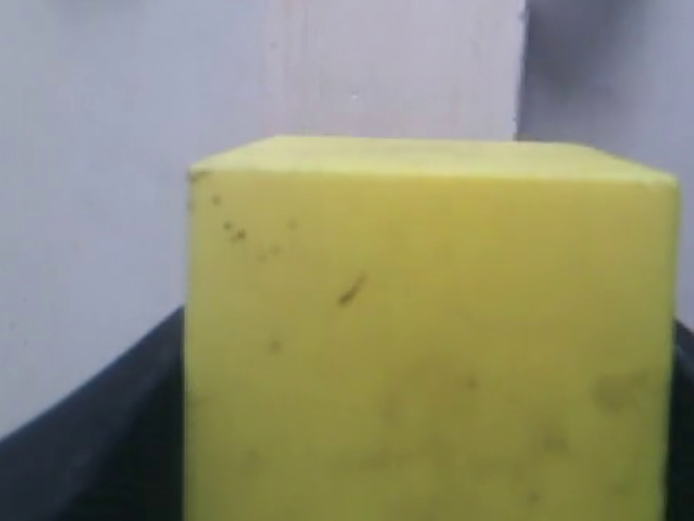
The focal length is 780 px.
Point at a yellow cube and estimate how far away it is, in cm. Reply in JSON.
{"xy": [432, 324], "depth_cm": 8.7}
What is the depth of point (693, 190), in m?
0.301
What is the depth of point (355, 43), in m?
0.239
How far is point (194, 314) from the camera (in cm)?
8.8
